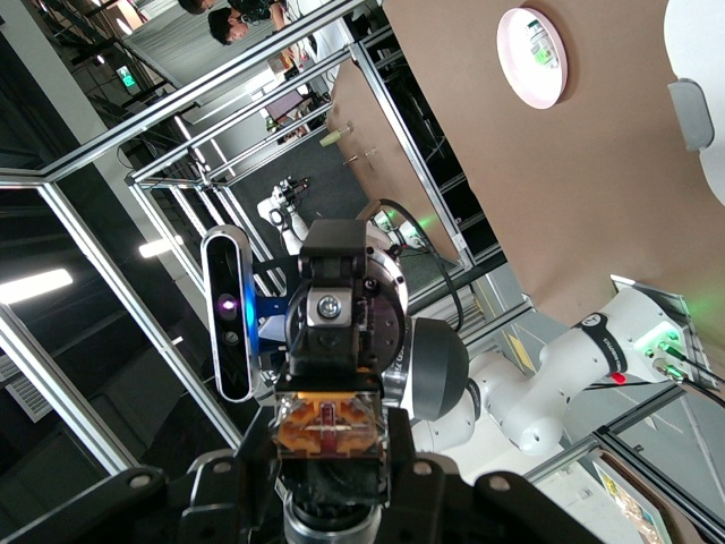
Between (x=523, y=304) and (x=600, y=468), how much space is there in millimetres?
778

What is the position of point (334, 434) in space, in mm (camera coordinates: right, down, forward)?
(-10, 54, 148)

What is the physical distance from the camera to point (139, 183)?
207.2 centimetres

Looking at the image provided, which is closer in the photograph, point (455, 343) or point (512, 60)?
point (455, 343)

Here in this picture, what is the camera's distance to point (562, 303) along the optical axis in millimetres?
1314

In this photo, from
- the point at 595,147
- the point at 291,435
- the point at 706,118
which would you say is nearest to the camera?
the point at 291,435

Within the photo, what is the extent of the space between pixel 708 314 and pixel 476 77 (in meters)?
0.699

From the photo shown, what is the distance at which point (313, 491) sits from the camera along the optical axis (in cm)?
14.6

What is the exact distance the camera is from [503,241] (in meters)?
1.493

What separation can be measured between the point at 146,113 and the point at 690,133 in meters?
1.342

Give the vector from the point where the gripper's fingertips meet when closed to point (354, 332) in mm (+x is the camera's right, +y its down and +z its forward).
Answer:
(6, -36, 16)

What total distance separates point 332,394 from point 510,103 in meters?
0.979

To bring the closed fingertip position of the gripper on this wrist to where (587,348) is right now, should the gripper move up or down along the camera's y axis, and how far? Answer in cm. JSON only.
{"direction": "down", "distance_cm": 8.7}

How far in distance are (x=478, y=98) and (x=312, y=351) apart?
1074 millimetres

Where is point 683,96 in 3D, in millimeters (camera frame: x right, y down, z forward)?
(279, -155, 381)

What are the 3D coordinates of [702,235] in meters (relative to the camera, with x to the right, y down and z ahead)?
(0.515, -0.059, 0.663)

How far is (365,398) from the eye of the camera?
157mm

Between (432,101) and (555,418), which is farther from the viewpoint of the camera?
(432,101)

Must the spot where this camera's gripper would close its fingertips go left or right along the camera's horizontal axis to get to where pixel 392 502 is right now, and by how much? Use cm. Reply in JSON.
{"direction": "right", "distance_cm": 1.7}

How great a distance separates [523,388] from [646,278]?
326mm

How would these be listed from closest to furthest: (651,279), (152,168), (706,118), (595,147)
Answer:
(706,118), (595,147), (651,279), (152,168)

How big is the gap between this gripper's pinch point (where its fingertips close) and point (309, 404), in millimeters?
22

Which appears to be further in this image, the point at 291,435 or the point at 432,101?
the point at 432,101

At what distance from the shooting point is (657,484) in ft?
4.915

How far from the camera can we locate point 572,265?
111.6 centimetres

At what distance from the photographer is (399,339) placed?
1.033 feet

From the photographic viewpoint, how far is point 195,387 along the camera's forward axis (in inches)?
59.02
